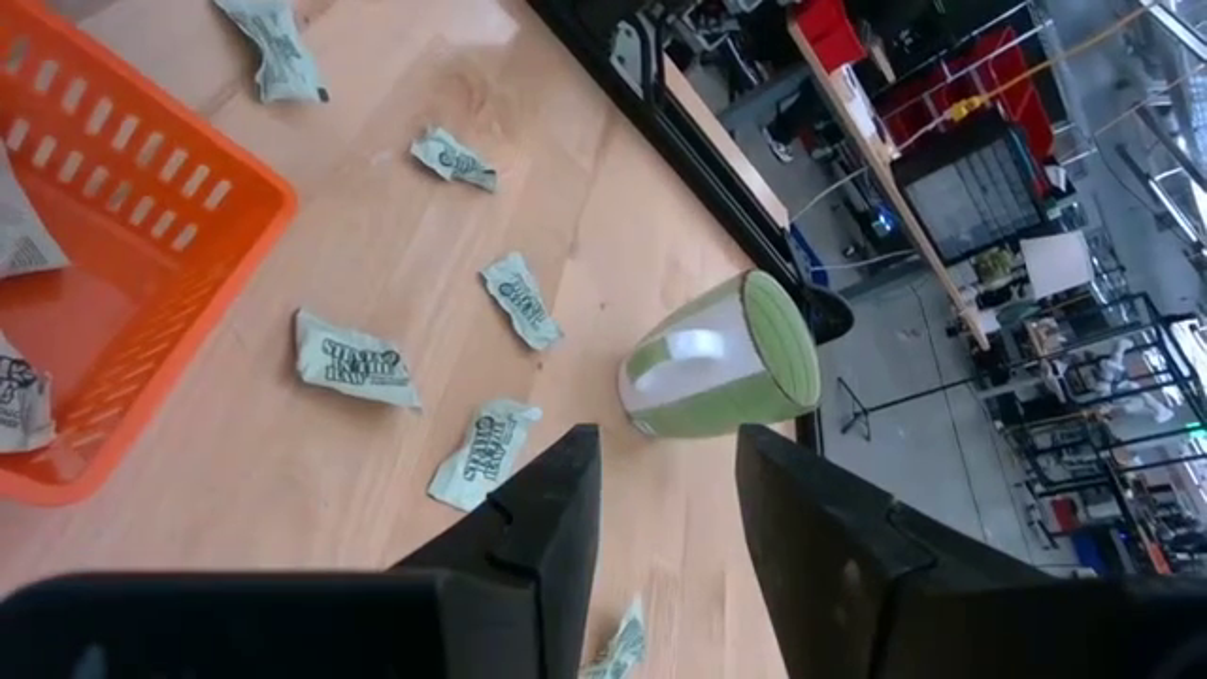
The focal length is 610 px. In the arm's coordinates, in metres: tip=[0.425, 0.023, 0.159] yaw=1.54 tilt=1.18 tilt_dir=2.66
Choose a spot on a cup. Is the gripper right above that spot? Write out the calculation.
Cup: pixel (727, 380)
Spot straight below the gripper: (271, 600)
Offset right in the image: about 0.164 m
Offset up in the image: about 0.128 m
Image right, in the arm's axes = (cos(yaw), sin(yaw)) = (cos(1.54), sin(1.54)) = (0.031, 1.000)
Image up, in the arm's axes = (-sin(yaw), cos(yaw)) = (-1.000, 0.031)
Move = offset right * image right + offset up * image up = 0.164 * (0.031, 1.000) + 0.128 * (-1.000, 0.031) = (-0.123, 0.168) m
New position = tip + move = (0.425, 0.023) + (-0.123, 0.168) = (0.302, 0.191) m
Distance to move = sqrt((-0.123)^2 + 0.168^2) = 0.208 m
Lined up (within 0.02 m)? 0.208 >= 0.02, so no
